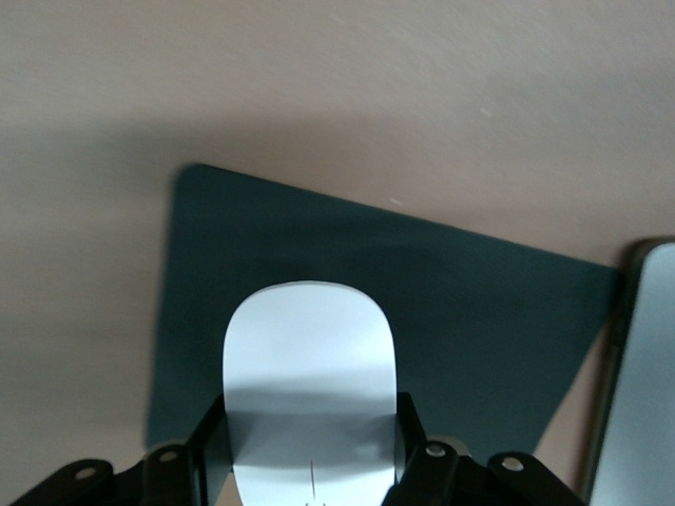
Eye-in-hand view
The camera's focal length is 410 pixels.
Input: What's the camera depth reading for the small white oval mouse (centimeters)? Tell me briefly.
Output: Around 13.5 cm.
